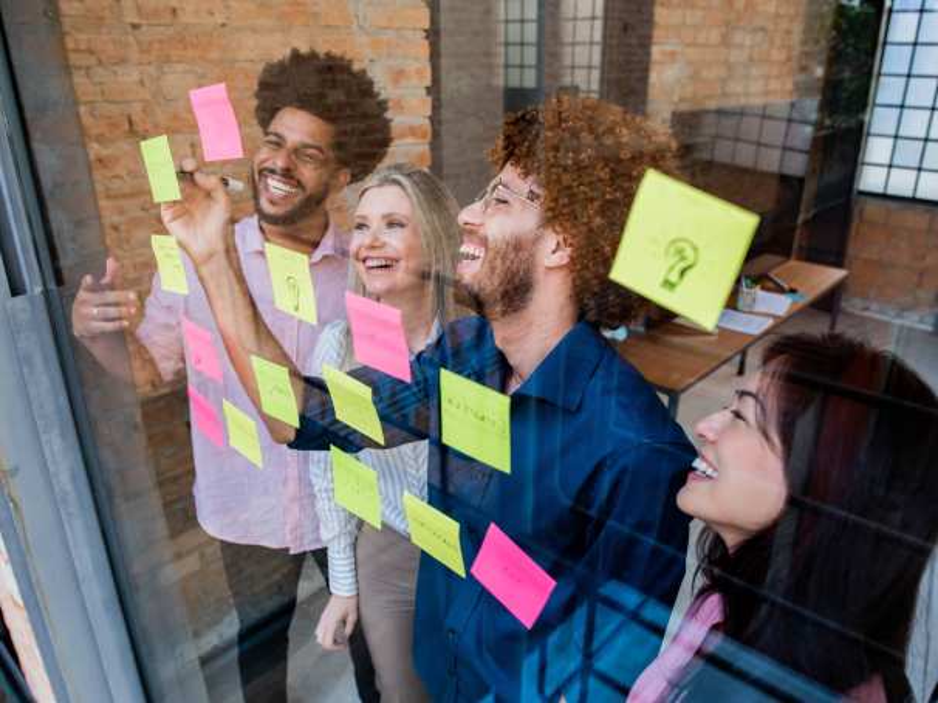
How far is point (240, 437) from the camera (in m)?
1.324
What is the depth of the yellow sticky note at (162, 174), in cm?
117.5
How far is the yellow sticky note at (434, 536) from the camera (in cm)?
99.7
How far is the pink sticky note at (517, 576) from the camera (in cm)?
88.6
